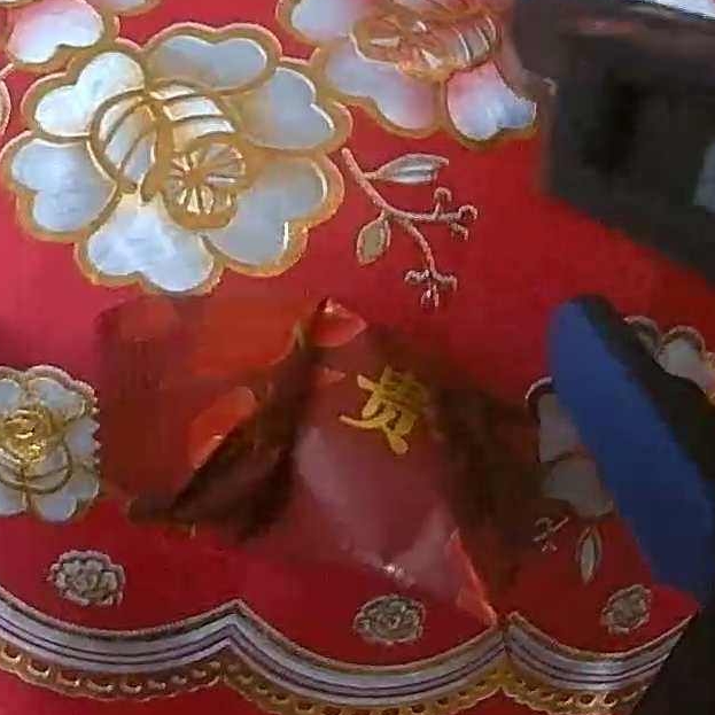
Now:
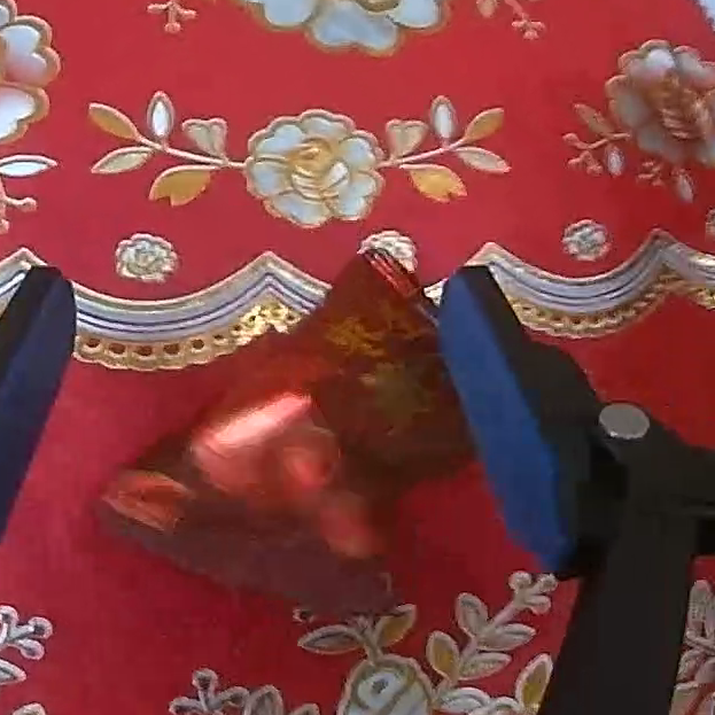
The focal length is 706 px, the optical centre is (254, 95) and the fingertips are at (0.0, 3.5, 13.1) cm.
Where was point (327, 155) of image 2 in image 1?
[47, 434]
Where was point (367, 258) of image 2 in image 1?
[54, 578]
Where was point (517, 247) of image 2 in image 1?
[275, 613]
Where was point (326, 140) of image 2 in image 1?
[52, 413]
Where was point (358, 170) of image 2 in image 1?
[80, 463]
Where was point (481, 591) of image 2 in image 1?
out of view
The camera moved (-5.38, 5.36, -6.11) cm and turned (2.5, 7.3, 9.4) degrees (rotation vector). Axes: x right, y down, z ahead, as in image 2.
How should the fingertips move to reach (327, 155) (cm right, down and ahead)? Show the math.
Match in image 1: (47, 434)
Lens distortion: too large to triangulate
Depth by eye ≈ 15.8 cm
Right of the camera = (x - centre x) * depth / focal length = (327 - 254) * 15.8 / 706 = 1.6 cm
Down from the camera = (y - centre y) * depth / focal length = (155 - 95) * 15.8 / 706 = 1.3 cm
From the fingertips = (right, down, depth) - fingertips = (1.6, 1.3, 15.8) - (0.0, 3.5, 13.1) = (1.6, -2.2, 2.7) cm
If I closed now, would that point be between the fingertips? no
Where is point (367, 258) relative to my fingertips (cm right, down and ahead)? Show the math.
Match in image 1: (54, 578)
Lens distortion: too large to triangulate
Depth by eye ≈ 14.6 cm
Right of the camera = (x - centre x) * depth / focal length = (367 - 254) * 14.6 / 706 = 2.3 cm
Down from the camera = (y - centre y) * depth / focal length = (258 - 95) * 14.6 / 706 = 3.4 cm
From the fingertips = (right, down, depth) - fingertips = (2.3, 3.4, 14.6) - (0.0, 3.5, 13.1) = (2.3, -0.1, 1.5) cm
If I closed now, would that point be between the fingertips? maybe
